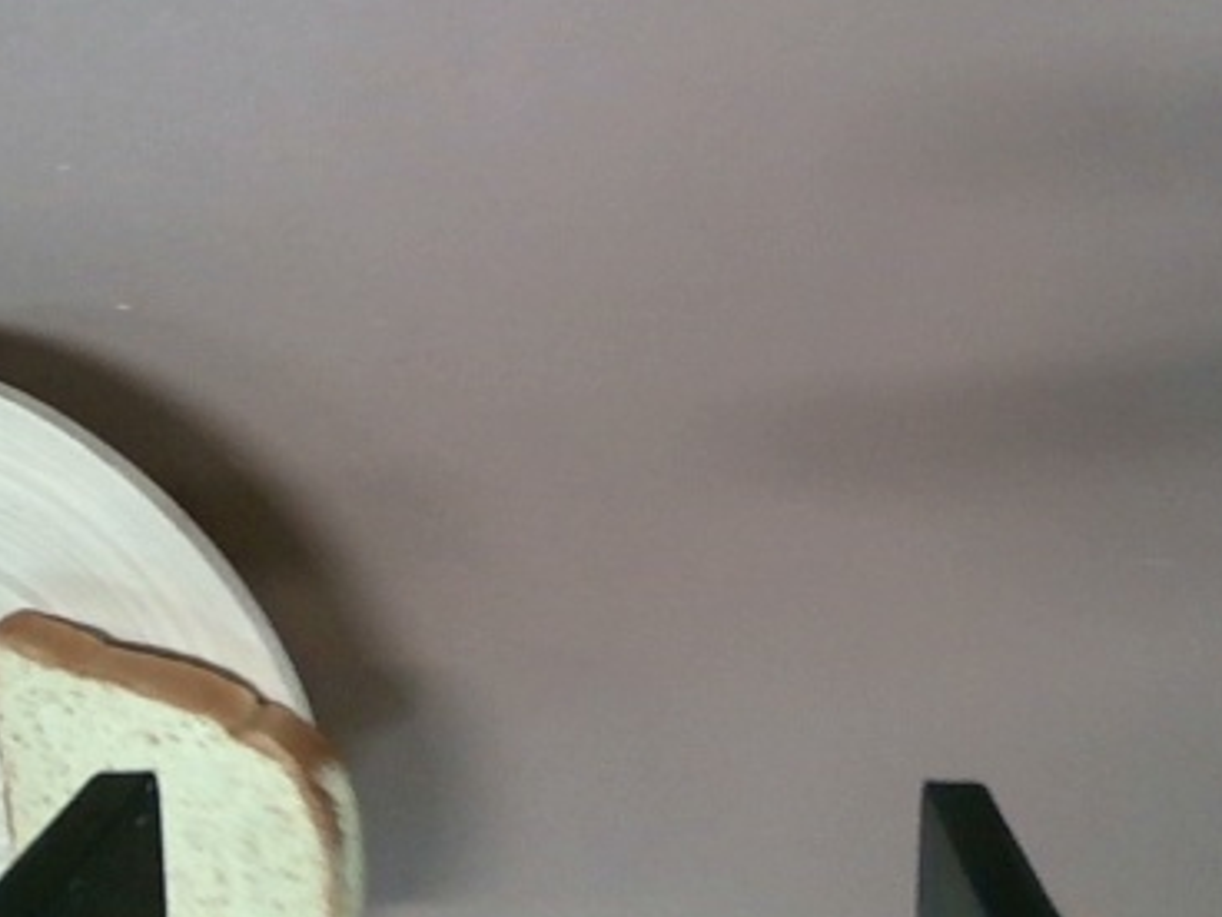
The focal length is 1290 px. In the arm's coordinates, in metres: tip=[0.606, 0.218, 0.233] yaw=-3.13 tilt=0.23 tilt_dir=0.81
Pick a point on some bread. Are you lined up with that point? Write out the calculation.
Bread: pixel (263, 842)
Going straight down, the gripper lands at: (717, 325)
Gap right in the picture ≈ -0.136 m
Gap up in the picture ≈ -0.157 m
Picture right, in the arm's axes = (cos(yaw), sin(yaw)) = (cos(-3.13), sin(-3.13)) = (-1.000, -0.012)
Picture up, in the arm's axes = (-sin(yaw), cos(yaw)) = (0.012, -1.000)
Move = gap right × picture right + gap up × picture up = -0.136 × (-1.000, -0.012) + (-0.157) × (0.012, -1.000) = (0.134, 0.159) m
Goal = tip + move = (0.606, 0.218) + (0.134, 0.159) = (0.740, 0.377) m
Distance to move = √(0.134² + 0.159²) = 0.208 m
Lined up (within 0.02 m)? 0.208 ≥ 0.02, so no
